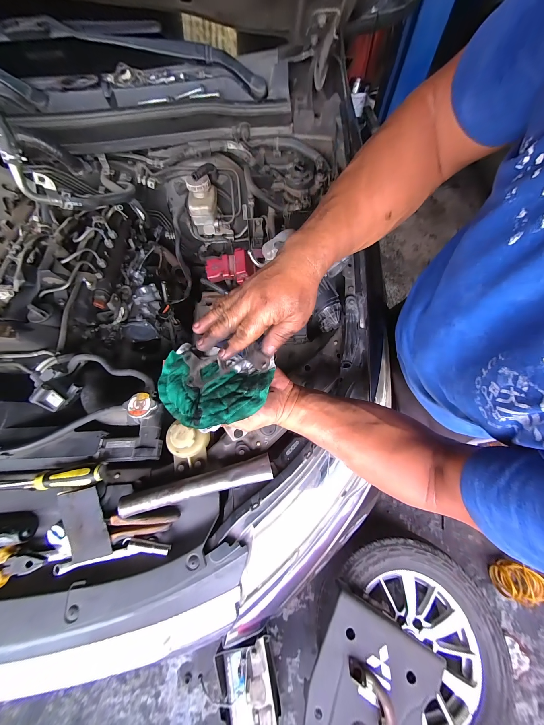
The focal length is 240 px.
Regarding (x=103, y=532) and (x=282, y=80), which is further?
(x=282, y=80)

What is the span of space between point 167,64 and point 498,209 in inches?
30.15

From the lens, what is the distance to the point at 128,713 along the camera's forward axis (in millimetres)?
1050

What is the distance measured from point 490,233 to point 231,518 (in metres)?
0.48

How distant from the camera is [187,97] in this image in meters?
0.53

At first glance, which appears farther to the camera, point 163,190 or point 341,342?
point 163,190

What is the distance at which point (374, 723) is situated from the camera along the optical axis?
87.5 cm

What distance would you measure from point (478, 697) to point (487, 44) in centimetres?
171.7

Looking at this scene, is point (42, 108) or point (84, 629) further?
point (42, 108)

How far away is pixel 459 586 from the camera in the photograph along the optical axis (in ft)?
3.33

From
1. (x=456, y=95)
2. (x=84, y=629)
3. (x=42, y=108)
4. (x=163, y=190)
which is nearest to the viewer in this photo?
(x=456, y=95)

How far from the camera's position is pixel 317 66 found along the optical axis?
1.757 feet

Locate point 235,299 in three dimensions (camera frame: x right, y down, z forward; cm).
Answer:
(-4.5, -7.7, 29.3)

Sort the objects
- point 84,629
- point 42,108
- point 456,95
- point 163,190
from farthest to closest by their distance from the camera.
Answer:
point 163,190 > point 42,108 > point 84,629 > point 456,95

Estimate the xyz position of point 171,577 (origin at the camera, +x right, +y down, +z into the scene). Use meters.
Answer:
(-0.152, 0.326, 0.363)

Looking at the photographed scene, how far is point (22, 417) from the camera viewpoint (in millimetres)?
436

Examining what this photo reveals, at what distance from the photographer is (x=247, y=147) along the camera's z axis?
621 mm

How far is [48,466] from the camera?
0.41 meters

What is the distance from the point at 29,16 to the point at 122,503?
37.07 inches

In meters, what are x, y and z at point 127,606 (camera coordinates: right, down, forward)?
(-0.213, 0.360, 0.353)

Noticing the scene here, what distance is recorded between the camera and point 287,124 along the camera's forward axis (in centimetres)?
59.2

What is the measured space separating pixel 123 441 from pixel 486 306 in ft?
1.76

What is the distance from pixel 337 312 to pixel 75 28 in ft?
2.60
